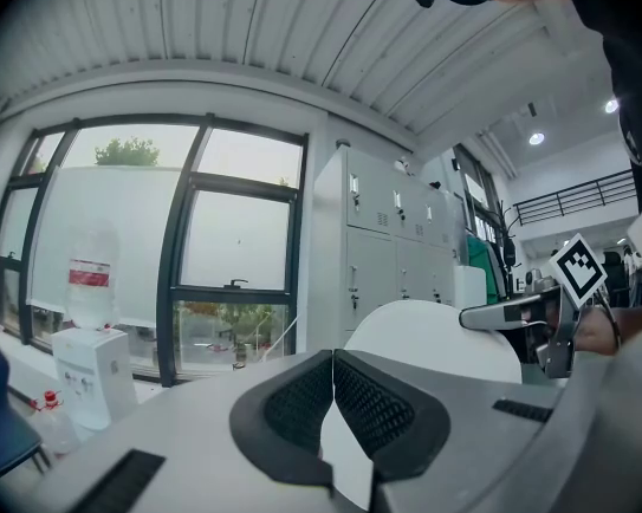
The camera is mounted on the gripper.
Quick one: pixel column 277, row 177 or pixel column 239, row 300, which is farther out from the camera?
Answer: Pixel column 277, row 177
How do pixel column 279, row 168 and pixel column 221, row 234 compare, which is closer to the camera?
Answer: Pixel column 221, row 234
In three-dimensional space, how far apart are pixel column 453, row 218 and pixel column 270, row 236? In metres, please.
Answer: Approximately 1.51 m
